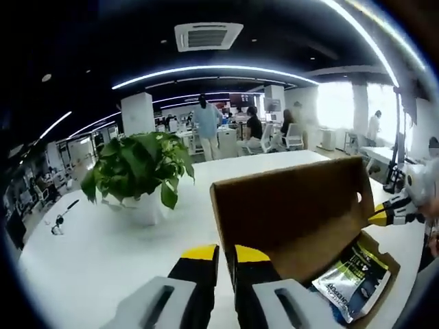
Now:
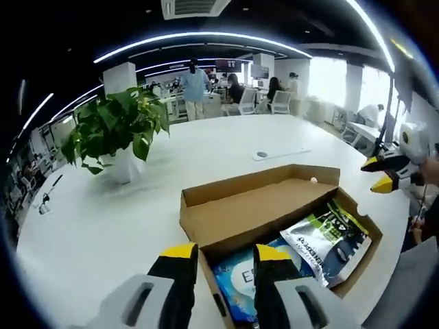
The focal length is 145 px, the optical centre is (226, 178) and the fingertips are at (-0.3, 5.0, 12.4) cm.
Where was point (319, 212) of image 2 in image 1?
[345, 257]
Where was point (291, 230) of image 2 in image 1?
[322, 279]
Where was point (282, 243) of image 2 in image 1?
[314, 291]
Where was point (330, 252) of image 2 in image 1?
[355, 293]
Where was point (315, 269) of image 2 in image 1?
[342, 309]
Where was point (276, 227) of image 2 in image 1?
[309, 277]
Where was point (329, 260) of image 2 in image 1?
[353, 299]
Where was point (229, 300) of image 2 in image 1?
out of view
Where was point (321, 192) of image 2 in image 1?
[347, 241]
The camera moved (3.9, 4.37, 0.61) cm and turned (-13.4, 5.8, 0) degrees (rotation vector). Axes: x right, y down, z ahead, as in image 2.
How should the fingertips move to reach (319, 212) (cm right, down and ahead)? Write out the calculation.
Match in image 1: (345, 257)
Lens distortion: too large to triangulate
Depth by eye ≈ 22.6 cm
Right of the camera ≈ 17.4 cm
Down from the camera ≈ 6.3 cm
Offset = (right, down, depth) - fingertips = (17.4, 6.3, 22.6) - (-0.3, 5.0, 12.4) = (17.7, 1.3, 10.2) cm
Is that point where the fingertips would close? no
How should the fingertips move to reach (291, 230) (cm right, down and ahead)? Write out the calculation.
Match in image 1: (322, 279)
Lens distortion: too large to triangulate
Depth by eye ≈ 20.4 cm
Right of the camera ≈ 10.5 cm
Down from the camera ≈ 8.3 cm
Offset = (right, down, depth) - fingertips = (10.5, 8.3, 20.4) - (-0.3, 5.0, 12.4) = (10.8, 3.3, 8.0) cm
Is that point where the fingertips would close? no
